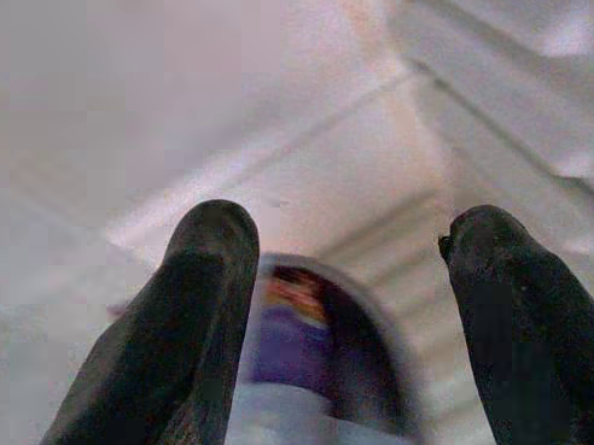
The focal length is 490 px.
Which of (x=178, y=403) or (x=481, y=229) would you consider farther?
(x=481, y=229)

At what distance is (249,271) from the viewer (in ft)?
0.30

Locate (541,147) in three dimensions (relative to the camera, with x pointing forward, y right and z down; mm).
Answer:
(185, 97, -30)

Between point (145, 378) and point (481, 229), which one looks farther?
point (481, 229)

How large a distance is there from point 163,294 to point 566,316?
0.177 feet

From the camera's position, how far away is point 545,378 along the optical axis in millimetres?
61

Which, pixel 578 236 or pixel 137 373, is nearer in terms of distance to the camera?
pixel 137 373

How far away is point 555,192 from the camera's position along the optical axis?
195mm

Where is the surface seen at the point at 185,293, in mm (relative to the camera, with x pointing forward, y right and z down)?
(67, -15, 10)

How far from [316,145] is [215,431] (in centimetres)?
26.2

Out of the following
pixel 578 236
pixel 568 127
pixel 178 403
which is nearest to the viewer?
pixel 178 403

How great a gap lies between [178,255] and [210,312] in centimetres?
1.4

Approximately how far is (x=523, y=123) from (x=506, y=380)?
0.14m

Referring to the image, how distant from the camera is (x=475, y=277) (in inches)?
3.35

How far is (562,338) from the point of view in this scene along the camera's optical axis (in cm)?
6.0

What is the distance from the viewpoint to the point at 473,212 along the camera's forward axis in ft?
0.30

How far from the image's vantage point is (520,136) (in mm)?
195

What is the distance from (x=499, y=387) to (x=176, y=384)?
0.05 metres

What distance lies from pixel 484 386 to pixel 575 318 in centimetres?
2.6

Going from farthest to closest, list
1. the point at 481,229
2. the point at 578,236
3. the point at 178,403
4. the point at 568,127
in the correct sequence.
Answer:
1. the point at 578,236
2. the point at 568,127
3. the point at 481,229
4. the point at 178,403

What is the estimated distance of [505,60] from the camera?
17.3cm

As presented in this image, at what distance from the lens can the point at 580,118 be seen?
15.1cm

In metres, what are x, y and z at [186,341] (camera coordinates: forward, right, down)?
(0.062, -0.014, 0.015)
